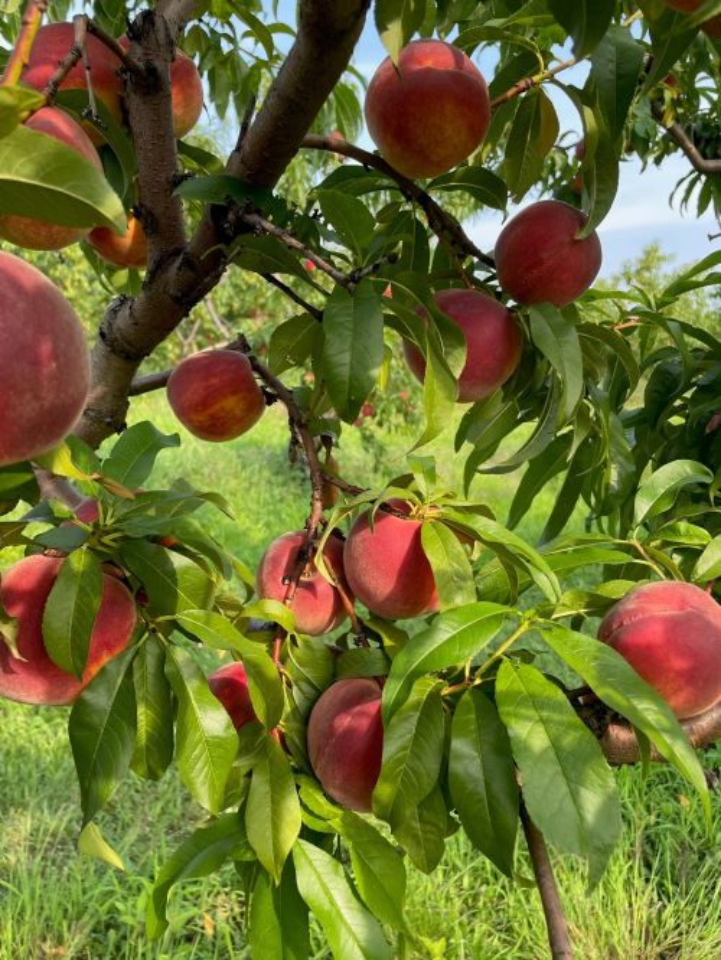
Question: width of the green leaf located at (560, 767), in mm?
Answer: roughly 40 mm

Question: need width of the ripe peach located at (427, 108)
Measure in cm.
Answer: Around 7.2 cm, I'd say.

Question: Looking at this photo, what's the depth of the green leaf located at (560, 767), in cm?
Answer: Close to 64.5 cm.

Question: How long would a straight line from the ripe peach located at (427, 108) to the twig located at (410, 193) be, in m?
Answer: Estimated: 0.056 m.

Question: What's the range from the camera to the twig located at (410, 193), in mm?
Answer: I'd estimate 805 mm.

